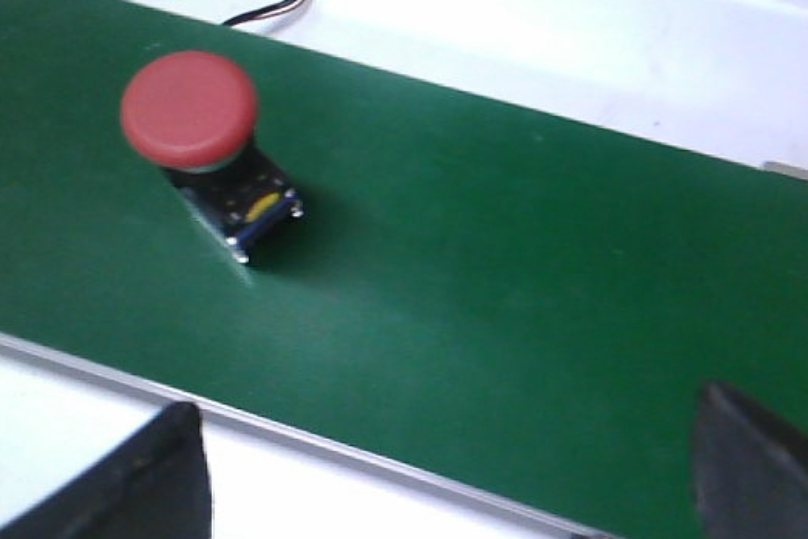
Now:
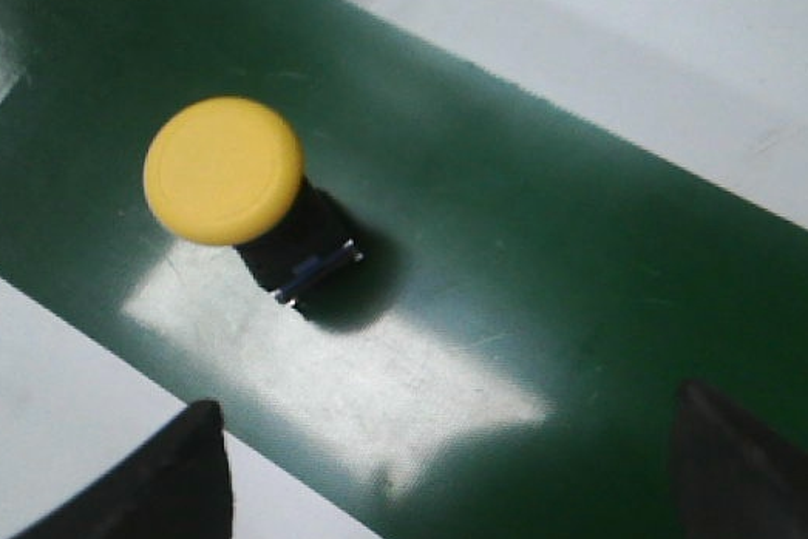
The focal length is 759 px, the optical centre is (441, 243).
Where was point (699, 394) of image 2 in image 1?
on the gripper
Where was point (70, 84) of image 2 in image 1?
out of view
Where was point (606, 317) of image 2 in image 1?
[520, 234]
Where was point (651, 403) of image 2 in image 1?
[571, 292]
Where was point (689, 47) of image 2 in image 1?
[529, 50]
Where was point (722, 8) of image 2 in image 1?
[546, 19]
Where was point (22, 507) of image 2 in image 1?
out of view
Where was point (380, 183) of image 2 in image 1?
[307, 166]
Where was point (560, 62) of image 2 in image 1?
[428, 77]
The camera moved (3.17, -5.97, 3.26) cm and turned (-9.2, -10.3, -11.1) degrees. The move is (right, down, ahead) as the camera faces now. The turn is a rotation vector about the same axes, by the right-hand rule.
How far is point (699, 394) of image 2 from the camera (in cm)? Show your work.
Match in image 1: it moves with the camera, so can't triangulate
Depth by eye ≈ 10.8 cm
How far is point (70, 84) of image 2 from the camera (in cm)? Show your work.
Match in image 1: out of view, so can't triangulate
Depth by eye ≈ 27.3 cm
